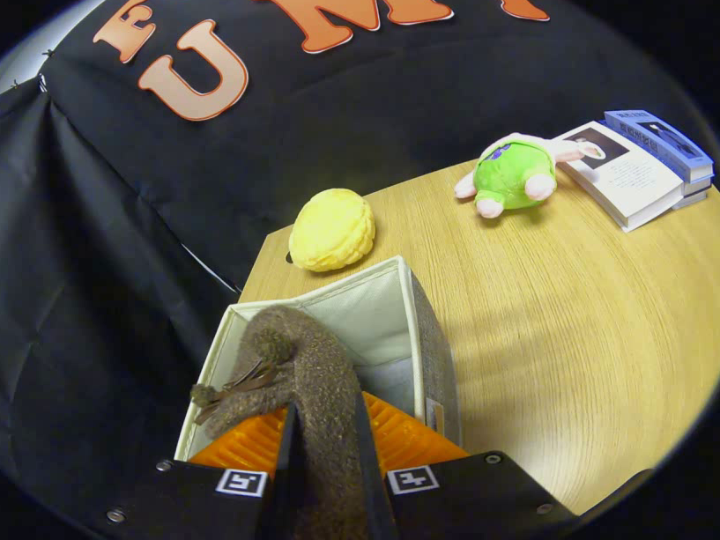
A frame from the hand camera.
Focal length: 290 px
Operator: what is distance between the open storage box at (389, 306) and the yellow round plush at (332, 229)
(A) 43.3 centimeters
(B) 131.0 centimeters
(C) 75.4 centimeters
(D) 24.9 centimeters
Robot: D
Operator: What's the depth to the point at (539, 388)?
(A) 22.9 centimeters
(B) 43.0 centimeters
(C) 12.2 centimeters
(D) 6.5 centimeters
Robot: A
Operator: For the open storage box at (389, 306) and the green plush toy at (511, 175), which is farther from the camera?
(A) the green plush toy
(B) the open storage box
Robot: A
Operator: Pick the nearer of the yellow round plush at (332, 229) and the point at (355, 180).
(A) the yellow round plush at (332, 229)
(B) the point at (355, 180)
Robot: A
Operator: At what distance from the camera does the point at (463, 388) appear?
(A) 27.3 centimeters
(B) 43.7 centimeters
Robot: A
Operator: am i right that the point at (559, 280) is further from camera than the point at (151, 251)
(A) Yes
(B) No
Robot: B
Operator: Looking at this photo, what's the depth of the point at (251, 276)?
(A) 67.2 centimeters
(B) 109.4 centimeters
(C) 41.3 centimeters
Robot: A
